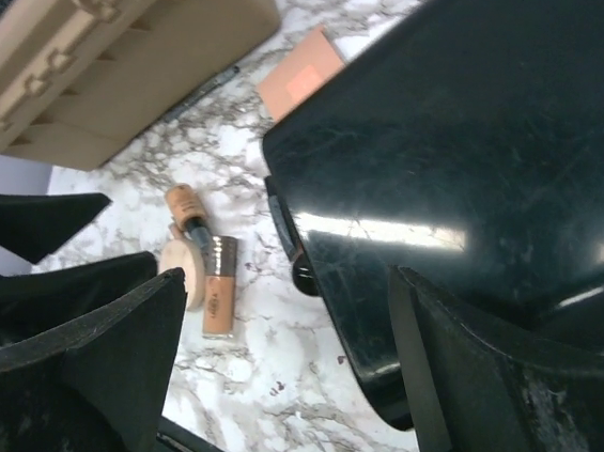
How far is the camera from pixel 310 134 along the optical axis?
235 millimetres

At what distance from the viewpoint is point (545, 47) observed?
0.568ft

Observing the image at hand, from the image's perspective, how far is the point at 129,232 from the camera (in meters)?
0.622

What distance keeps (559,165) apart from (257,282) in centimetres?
36.0

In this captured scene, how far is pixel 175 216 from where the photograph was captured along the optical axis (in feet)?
1.703

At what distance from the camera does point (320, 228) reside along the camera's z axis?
0.223m

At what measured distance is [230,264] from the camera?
1.584 feet

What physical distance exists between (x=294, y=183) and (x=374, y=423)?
259 mm

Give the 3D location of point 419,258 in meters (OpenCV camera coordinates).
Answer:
(0.054, 0.015, 0.191)

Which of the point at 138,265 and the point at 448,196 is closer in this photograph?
the point at 448,196

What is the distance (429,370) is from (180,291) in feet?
0.279

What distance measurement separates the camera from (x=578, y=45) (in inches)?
6.55

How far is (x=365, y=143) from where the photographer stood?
0.215 metres

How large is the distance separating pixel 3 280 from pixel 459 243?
0.236 metres

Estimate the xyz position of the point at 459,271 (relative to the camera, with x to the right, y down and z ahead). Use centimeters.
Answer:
(6.8, 2.0, 18.1)

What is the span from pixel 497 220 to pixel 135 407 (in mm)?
150

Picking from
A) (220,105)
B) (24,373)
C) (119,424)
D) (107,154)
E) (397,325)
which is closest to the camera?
(24,373)

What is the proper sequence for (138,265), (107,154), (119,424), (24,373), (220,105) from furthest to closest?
(107,154) > (220,105) > (138,265) > (119,424) > (24,373)

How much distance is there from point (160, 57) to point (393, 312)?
461 mm

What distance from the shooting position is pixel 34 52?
0.437 meters

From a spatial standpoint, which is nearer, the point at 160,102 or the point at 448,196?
the point at 448,196

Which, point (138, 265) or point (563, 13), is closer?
point (563, 13)

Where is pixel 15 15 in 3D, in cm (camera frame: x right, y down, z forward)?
(-28.7, -21.1, 41.5)
